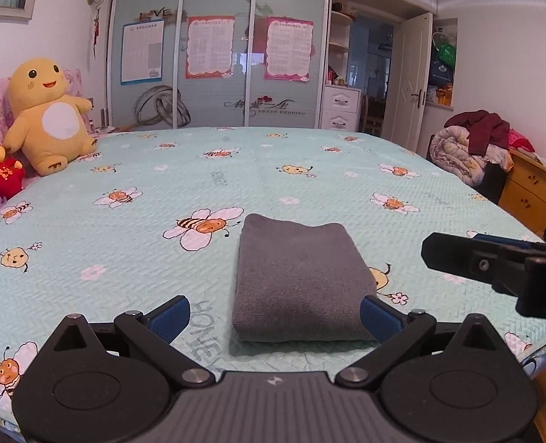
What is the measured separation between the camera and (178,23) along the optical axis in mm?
1842

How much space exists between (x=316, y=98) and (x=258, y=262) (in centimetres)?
237.0

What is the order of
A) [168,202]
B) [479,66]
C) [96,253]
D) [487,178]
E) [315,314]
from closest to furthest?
[315,314] < [96,253] < [168,202] < [487,178] < [479,66]

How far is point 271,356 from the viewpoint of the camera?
30.1cm

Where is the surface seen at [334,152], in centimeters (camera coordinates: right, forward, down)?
(28.4, 119.8, -32.2)

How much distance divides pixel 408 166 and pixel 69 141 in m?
1.578

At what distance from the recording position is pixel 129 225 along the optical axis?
551 mm

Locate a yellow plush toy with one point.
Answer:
(47, 113)

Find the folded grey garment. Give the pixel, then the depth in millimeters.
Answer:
(300, 283), 346 millimeters

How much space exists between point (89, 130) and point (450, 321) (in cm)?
205.4

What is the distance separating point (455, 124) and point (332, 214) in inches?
64.57

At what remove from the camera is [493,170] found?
1209mm

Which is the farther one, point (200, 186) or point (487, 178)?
point (487, 178)

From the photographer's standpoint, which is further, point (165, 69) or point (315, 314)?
point (165, 69)

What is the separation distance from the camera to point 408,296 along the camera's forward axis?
0.403 metres

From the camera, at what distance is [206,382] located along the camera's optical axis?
59mm

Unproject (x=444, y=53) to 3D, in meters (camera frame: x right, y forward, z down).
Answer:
(1.786, 2.005, -1.806)

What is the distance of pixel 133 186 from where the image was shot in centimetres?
74.4

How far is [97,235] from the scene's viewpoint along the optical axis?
50.7 cm
